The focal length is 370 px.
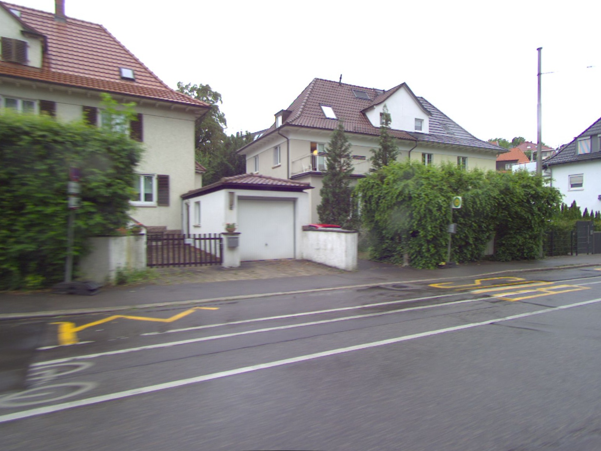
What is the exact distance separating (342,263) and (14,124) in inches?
368

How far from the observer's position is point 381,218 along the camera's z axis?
577 inches

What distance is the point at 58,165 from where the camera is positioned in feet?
24.2

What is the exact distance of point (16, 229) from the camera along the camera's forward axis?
715cm

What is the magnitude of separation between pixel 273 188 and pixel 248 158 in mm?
15488

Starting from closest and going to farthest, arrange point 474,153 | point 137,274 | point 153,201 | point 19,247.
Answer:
point 19,247
point 137,274
point 153,201
point 474,153

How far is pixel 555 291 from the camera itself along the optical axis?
9.07 metres

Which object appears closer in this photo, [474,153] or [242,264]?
[242,264]

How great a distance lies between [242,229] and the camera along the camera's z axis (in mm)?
13830

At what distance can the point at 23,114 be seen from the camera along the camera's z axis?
24.5 feet

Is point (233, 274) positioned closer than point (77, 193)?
No

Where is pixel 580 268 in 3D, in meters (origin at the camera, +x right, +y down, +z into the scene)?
(10.62, 1.56, 14.50)

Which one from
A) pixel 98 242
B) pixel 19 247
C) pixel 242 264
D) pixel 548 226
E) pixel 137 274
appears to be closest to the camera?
pixel 19 247

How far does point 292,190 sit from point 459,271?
6.58m

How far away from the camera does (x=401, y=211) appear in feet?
44.9

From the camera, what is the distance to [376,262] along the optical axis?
1368 centimetres

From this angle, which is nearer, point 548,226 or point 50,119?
point 50,119

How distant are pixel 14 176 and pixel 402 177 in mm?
11800

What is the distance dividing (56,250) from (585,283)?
13.4 meters

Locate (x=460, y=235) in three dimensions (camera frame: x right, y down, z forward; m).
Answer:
(6.26, 0.38, 14.80)

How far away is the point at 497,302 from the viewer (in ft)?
25.0

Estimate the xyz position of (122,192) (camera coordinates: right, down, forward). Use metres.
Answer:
(-4.06, -0.72, 8.26)

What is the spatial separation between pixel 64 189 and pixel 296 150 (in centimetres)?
1627
